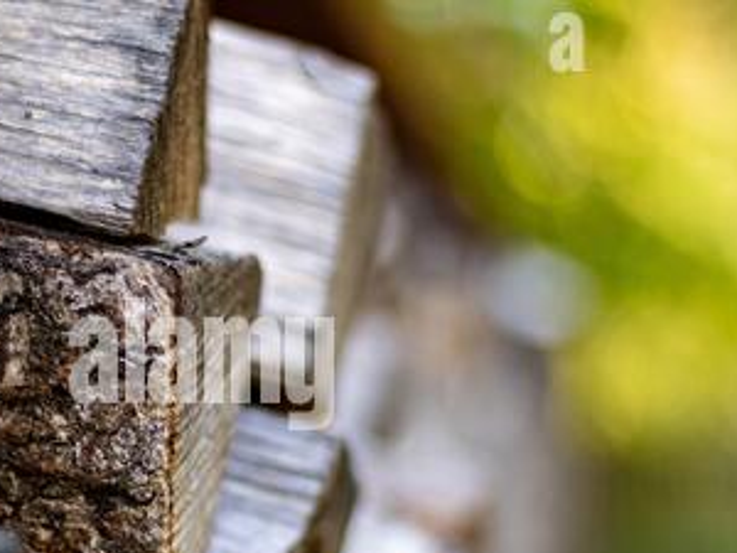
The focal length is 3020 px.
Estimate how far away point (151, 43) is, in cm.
77.3
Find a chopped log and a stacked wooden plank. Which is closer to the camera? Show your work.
Chopped log: at (38, 421), depth ≈ 75.9 cm
Stacked wooden plank: at (296, 188), depth ≈ 103.4 cm
Compare the depths: 75.9 < 103.4
Closer to the camera: chopped log
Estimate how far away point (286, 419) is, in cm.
96.5
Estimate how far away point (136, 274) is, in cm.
74.2
